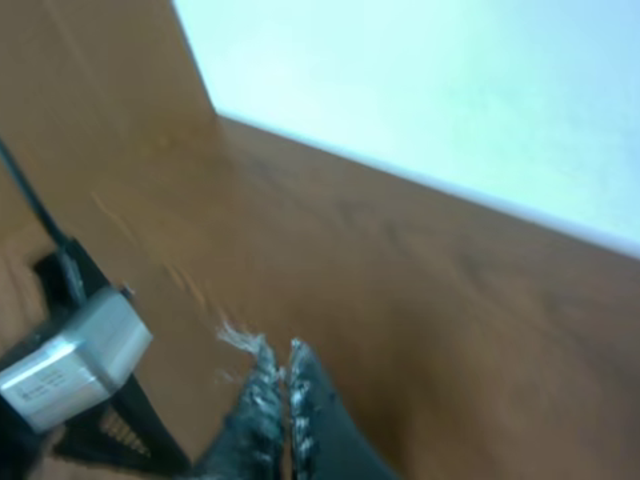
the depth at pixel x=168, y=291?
0.58 meters from the camera.

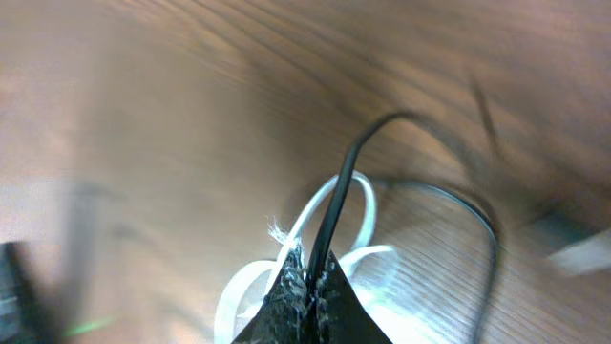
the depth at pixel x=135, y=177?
0.32 meters from the camera.

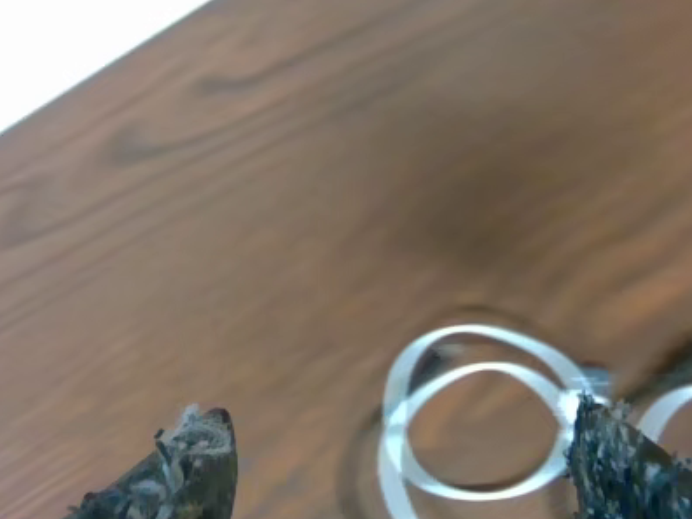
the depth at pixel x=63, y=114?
0.43 meters from the camera.

